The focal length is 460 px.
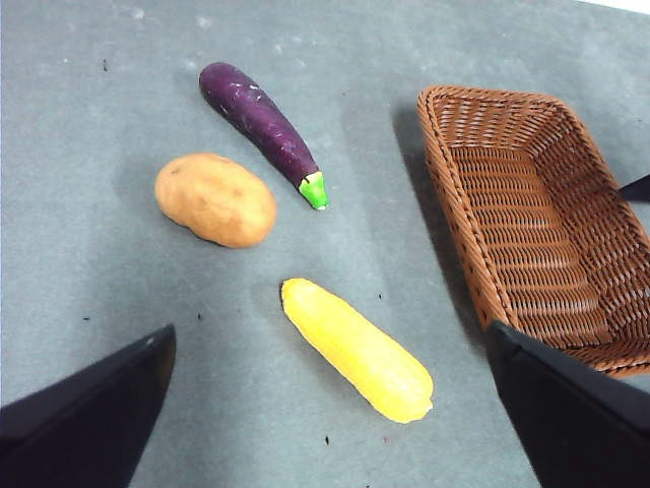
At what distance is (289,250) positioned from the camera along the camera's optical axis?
38.6 centimetres

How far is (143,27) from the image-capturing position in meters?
0.467

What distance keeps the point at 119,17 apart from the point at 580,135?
0.481 meters

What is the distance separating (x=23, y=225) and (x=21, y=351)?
0.310 feet

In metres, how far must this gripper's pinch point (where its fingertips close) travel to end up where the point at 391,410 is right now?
0.198

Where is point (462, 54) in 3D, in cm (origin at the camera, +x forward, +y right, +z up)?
(60.7, 17.0, 24.9)

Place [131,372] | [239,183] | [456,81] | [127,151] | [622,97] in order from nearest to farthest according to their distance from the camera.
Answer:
1. [131,372]
2. [239,183]
3. [127,151]
4. [456,81]
5. [622,97]

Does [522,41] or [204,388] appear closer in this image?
[204,388]

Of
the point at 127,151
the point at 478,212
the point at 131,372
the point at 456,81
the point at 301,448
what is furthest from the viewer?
the point at 456,81

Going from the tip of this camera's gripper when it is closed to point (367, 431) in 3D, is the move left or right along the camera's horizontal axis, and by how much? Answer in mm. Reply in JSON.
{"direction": "right", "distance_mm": 24}

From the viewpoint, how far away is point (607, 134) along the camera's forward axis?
1.986 feet

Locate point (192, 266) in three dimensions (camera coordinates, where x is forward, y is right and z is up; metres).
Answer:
(0.354, -0.107, -0.017)

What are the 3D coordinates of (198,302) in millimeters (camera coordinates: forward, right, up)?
(341, -99, -43)

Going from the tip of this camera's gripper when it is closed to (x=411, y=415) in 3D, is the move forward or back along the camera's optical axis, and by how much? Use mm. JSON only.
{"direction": "forward", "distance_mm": 174}

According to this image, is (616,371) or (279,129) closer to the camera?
(616,371)

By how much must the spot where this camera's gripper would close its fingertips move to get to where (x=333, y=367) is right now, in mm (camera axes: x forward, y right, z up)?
(212, 1, -65)

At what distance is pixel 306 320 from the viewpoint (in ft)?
1.081

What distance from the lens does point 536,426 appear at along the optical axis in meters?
0.107

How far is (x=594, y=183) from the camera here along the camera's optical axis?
462 millimetres

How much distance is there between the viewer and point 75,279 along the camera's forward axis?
12.77 inches

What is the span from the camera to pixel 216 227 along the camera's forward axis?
33.5 cm

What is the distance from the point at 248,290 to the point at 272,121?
0.151 meters

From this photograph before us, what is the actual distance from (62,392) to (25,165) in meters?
0.335

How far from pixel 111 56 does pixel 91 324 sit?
26.6 centimetres

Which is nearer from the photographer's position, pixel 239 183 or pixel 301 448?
pixel 301 448

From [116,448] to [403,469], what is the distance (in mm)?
266

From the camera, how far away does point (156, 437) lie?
0.949ft
